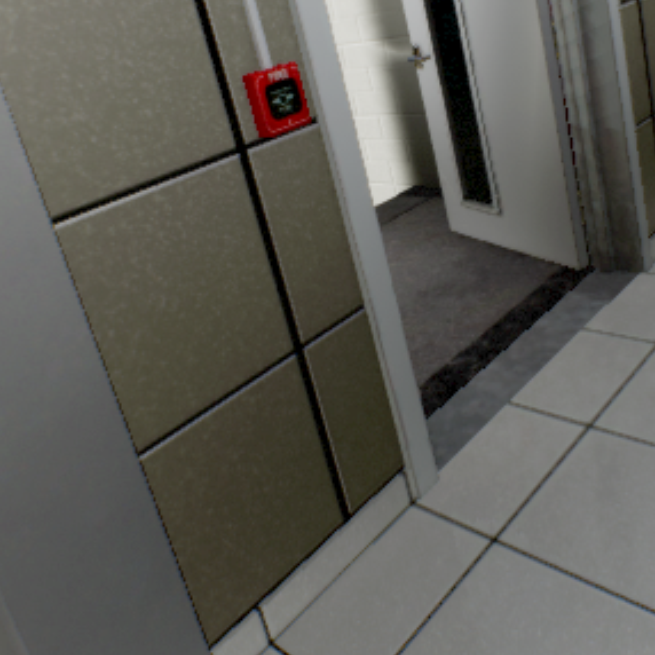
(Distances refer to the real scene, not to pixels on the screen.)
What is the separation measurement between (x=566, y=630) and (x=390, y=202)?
3.32 metres

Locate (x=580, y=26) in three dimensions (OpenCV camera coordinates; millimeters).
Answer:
(981, -1164, 2583)

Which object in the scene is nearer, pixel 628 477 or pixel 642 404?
pixel 628 477

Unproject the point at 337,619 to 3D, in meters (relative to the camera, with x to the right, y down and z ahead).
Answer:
(0.04, 0.66, 1.92)

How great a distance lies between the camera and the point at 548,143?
291 centimetres

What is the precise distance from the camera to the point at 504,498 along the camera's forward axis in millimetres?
2086

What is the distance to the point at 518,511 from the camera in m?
2.03

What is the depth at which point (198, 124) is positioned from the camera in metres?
1.53

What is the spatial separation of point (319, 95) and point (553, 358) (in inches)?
54.9

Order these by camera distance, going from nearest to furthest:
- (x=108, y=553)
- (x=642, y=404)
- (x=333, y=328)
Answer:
(x=108, y=553) < (x=333, y=328) < (x=642, y=404)

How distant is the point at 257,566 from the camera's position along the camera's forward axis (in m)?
1.88

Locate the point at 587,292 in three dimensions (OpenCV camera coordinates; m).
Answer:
(1.08, -0.15, 2.94)

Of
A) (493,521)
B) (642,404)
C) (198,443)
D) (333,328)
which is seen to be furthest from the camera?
(642,404)

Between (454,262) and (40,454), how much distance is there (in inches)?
96.5

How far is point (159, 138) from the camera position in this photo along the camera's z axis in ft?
4.88

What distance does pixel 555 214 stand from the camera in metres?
3.08

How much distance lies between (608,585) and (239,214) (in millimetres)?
1183

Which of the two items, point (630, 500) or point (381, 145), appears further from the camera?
point (381, 145)

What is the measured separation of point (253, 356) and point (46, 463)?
0.46 metres

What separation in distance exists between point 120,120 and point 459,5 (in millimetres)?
2114

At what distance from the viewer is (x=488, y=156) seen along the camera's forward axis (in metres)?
3.31

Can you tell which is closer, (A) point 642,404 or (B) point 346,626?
(B) point 346,626

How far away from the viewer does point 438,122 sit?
11.7 ft
